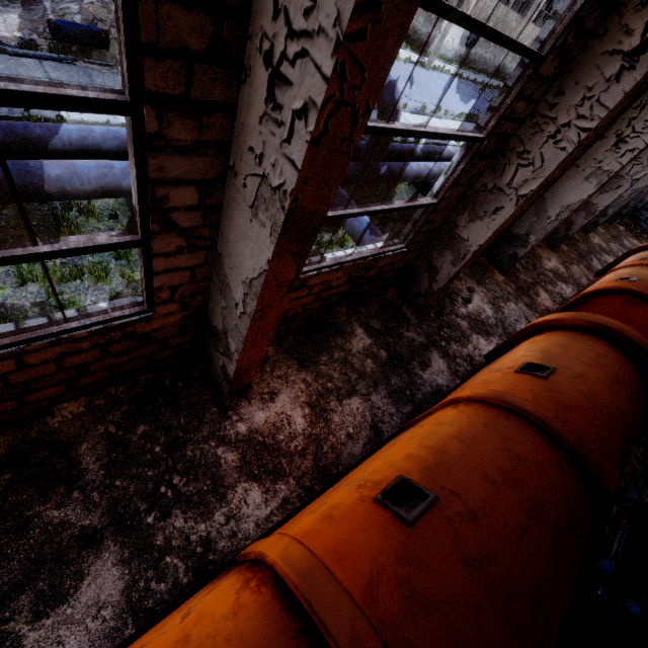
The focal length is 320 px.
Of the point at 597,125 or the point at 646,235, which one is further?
the point at 646,235

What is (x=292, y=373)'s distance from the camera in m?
5.32

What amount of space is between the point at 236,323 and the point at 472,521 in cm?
280

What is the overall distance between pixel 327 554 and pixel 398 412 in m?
3.52

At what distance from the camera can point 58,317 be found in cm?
314

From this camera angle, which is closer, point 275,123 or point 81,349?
point 275,123

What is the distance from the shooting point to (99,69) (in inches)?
358

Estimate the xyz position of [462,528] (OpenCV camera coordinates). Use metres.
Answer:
(1.11, 1.63, 2.59)

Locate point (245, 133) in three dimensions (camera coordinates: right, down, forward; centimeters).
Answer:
(-55, -135, 229)

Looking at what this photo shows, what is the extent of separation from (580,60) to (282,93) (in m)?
4.68

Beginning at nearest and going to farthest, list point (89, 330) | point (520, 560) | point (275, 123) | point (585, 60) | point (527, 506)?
point (275, 123) → point (520, 560) → point (527, 506) → point (89, 330) → point (585, 60)

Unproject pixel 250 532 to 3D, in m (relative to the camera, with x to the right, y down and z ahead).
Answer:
(-0.92, 2.60, 4.05)

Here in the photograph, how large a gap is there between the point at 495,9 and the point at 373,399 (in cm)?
4421

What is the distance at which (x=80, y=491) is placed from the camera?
354 centimetres

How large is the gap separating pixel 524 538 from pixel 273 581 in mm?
2050

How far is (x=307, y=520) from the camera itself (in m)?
2.98

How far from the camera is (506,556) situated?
2.53 meters

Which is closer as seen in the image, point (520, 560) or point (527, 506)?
point (520, 560)

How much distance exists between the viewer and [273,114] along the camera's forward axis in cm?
200

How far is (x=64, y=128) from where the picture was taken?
542cm

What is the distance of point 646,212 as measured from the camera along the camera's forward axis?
781 inches

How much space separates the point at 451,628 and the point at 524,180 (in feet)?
18.3

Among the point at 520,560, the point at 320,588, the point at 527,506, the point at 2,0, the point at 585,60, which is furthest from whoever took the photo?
the point at 2,0
